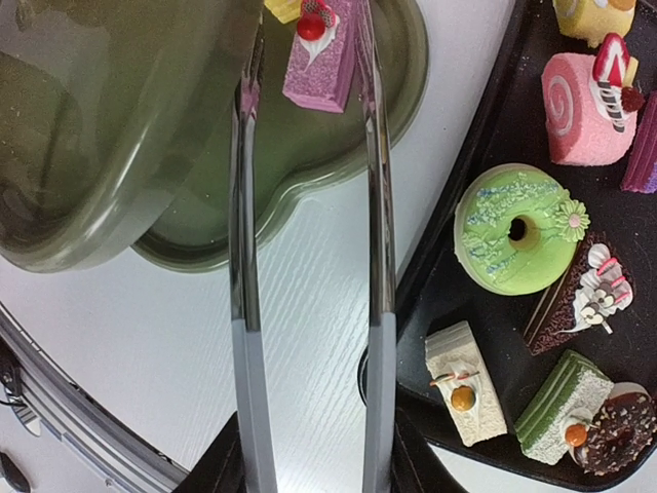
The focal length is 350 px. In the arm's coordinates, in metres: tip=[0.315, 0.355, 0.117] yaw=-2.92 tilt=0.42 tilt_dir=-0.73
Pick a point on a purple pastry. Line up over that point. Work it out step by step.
Purple pastry: pixel (322, 57)
Where the gripper would land: (368, 309)
Error right in the image: about -0.017 m
Error up in the image: about 0.136 m
Image right, in the arm's axes = (cos(yaw), sin(yaw)) = (cos(-2.92), sin(-2.92)) = (-0.976, -0.220)
Image up, in the arm's axes = (-sin(yaw), cos(yaw)) = (0.220, -0.976)
Move = error right * image right + error up * image up = -0.017 * (-0.976, -0.220) + 0.136 * (0.220, -0.976) = (0.047, -0.129) m
New position = tip + move = (0.315, 0.355) + (0.047, -0.129) = (0.362, 0.226) m
Distance to move = sqrt(0.047^2 + (-0.129)^2) = 0.137 m
Lined up before the move (within 0.02 m)? 0.137 >= 0.02, so no
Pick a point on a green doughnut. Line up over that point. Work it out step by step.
Green doughnut: pixel (528, 204)
Where the gripper would land: (368, 309)
Error right in the image: about 0.082 m
Error up in the image: about 0.063 m
Image right, in the arm's axes = (cos(yaw), sin(yaw)) = (cos(-2.92), sin(-2.92)) = (-0.976, -0.220)
Image up, in the arm's axes = (-sin(yaw), cos(yaw)) = (0.220, -0.976)
Move = error right * image right + error up * image up = 0.082 * (-0.976, -0.220) + 0.063 * (0.220, -0.976) = (-0.066, -0.080) m
New position = tip + move = (0.315, 0.355) + (-0.066, -0.080) = (0.249, 0.275) m
Distance to move = sqrt((-0.066)^2 + (-0.080)^2) = 0.104 m
Lined up before the move (within 0.02 m)? 0.104 >= 0.02, so no
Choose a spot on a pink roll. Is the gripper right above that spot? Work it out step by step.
Pink roll: pixel (585, 139)
Where the gripper would land: (368, 309)
Error right in the image: about 0.111 m
Error up in the image: about 0.095 m
Image right, in the arm's axes = (cos(yaw), sin(yaw)) = (cos(-2.92), sin(-2.92)) = (-0.976, -0.220)
Image up, in the arm's axes = (-sin(yaw), cos(yaw)) = (0.220, -0.976)
Move = error right * image right + error up * image up = 0.111 * (-0.976, -0.220) + 0.095 * (0.220, -0.976) = (-0.087, -0.117) m
New position = tip + move = (0.315, 0.355) + (-0.087, -0.117) = (0.228, 0.238) m
Distance to move = sqrt((-0.087)^2 + (-0.117)^2) = 0.146 m
Lined up (within 0.02 m)? 0.146 >= 0.02, so no
